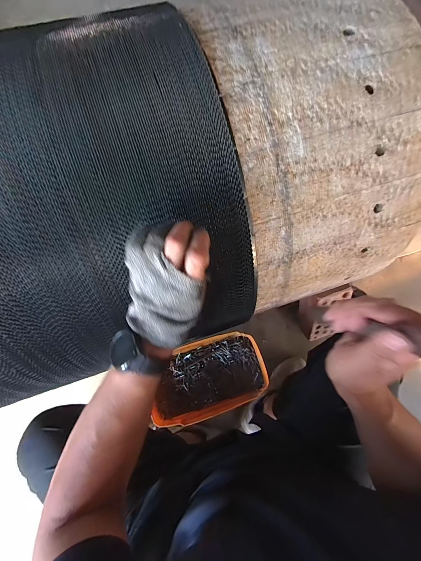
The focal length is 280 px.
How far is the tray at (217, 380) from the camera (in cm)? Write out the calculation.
Endpoints: (151, 411), (267, 371)
True size ≈ 22.8 cm
Size in pixels = √((267 − 151)² + (411 − 371)²) = 123 px
Distance = focal length × true size ÷ size in pixels = 280 × 22.8 ÷ 123 = 51.9 cm
